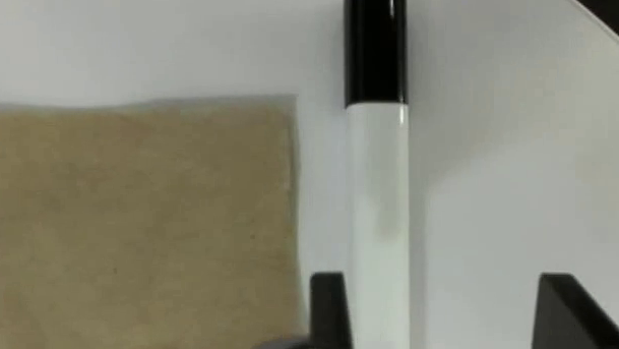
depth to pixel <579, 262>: 23.0 centimetres.
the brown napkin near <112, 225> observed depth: 21.8 centimetres.
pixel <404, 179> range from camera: 22.5 centimetres.
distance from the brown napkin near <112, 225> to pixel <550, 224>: 13.3 centimetres.
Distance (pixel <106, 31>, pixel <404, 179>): 9.9 centimetres.
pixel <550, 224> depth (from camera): 23.1 centimetres.
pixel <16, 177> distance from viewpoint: 21.7 centimetres.
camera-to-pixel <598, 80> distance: 23.6 centimetres.
